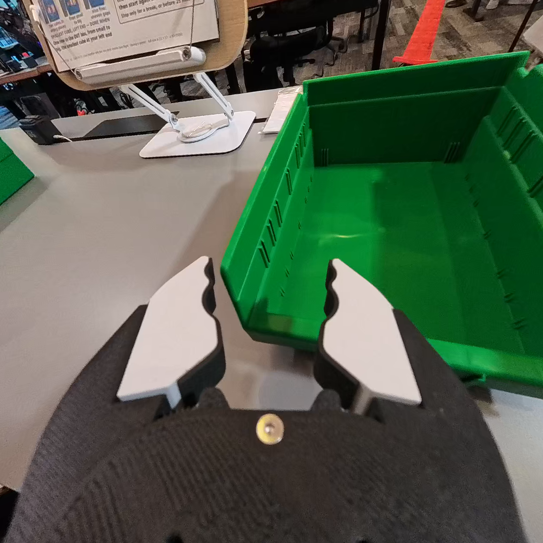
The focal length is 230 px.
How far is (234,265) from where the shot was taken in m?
0.134

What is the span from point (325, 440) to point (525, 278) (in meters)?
0.216

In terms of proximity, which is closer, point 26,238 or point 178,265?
point 178,265

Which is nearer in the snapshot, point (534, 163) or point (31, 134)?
point (534, 163)

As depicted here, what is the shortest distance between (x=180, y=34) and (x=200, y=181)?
177mm

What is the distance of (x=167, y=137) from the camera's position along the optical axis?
49.6 cm

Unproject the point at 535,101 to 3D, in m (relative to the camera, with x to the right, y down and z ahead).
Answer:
(0.218, -0.141, 0.188)

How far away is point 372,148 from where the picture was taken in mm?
305

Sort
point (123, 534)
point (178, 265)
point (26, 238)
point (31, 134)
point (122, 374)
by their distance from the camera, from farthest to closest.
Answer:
point (31, 134), point (26, 238), point (178, 265), point (122, 374), point (123, 534)

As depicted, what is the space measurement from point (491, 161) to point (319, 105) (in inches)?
7.61

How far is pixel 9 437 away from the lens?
0.195 meters

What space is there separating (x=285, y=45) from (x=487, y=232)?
207.4 cm

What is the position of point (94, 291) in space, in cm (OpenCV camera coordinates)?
(-21.6, 2.4, 27.7)

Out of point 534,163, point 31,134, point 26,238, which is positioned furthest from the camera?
point 31,134

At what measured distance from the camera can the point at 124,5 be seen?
0.293 m

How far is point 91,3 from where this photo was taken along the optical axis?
30.1cm

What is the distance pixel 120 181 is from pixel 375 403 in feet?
1.706

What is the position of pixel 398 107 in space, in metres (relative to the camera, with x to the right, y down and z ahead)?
(0.147, -0.191, 0.265)

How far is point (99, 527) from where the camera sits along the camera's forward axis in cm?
3.8

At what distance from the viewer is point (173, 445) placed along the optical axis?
4.7cm

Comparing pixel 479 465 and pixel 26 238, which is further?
pixel 26 238

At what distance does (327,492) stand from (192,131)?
0.569 metres

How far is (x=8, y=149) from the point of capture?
0.457 metres
